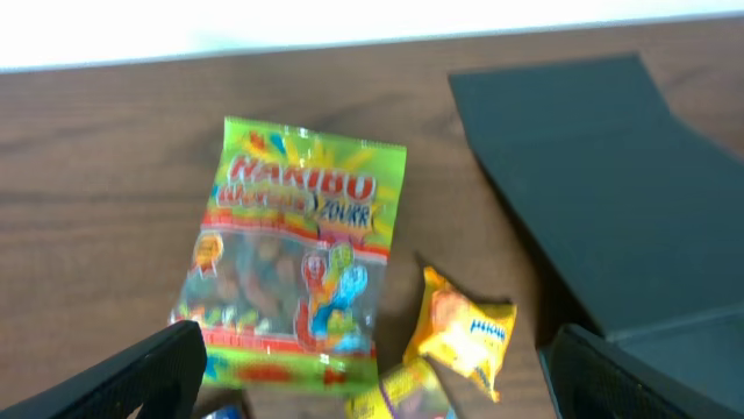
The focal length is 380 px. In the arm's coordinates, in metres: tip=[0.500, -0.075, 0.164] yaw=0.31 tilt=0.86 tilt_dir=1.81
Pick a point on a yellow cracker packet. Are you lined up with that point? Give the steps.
Yellow cracker packet: at (463, 329)
Going straight down, the gripper lands at: (352, 359)
Error right in the picture ≈ 0.066 m
Error up in the picture ≈ 0.017 m
Picture right, in the arm's axes = (cos(yaw), sin(yaw)) = (cos(0.31), sin(0.31)) = (0.952, 0.305)
Picture up, in the arm's axes = (-sin(yaw), cos(yaw)) = (-0.305, 0.952)
Move = error right × picture right + error up × picture up = 0.066 × (0.952, 0.305) + 0.017 × (-0.305, 0.952) = (0.058, 0.036) m
Target = tip + move = (0.500, -0.075) + (0.058, 0.036) = (0.558, -0.039) m
Length of the move = √(0.058² + 0.036²) = 0.068 m
Lined up (within 0.02 m)? 0.068 ≥ 0.02, so no
